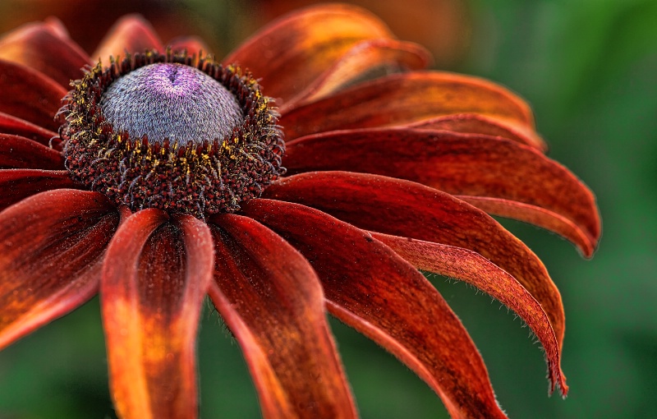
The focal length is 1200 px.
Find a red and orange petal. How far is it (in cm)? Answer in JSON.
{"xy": [462, 172], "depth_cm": 12.4}
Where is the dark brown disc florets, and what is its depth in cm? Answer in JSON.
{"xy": [171, 135], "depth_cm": 11.3}
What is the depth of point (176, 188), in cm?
11.3
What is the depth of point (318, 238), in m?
0.111
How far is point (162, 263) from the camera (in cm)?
10.5
